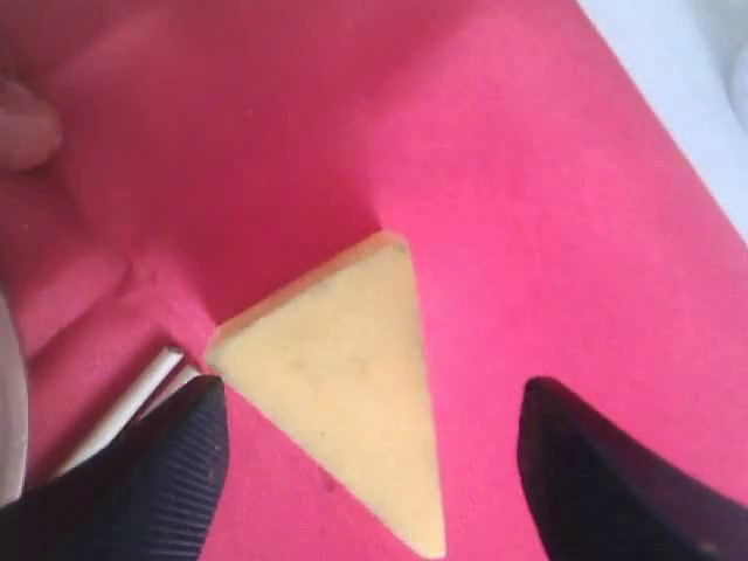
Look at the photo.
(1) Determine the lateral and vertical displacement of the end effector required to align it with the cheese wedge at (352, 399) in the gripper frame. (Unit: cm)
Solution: left 0.6cm, up 0.2cm
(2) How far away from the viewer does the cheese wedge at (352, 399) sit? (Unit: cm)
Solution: about 12.4cm
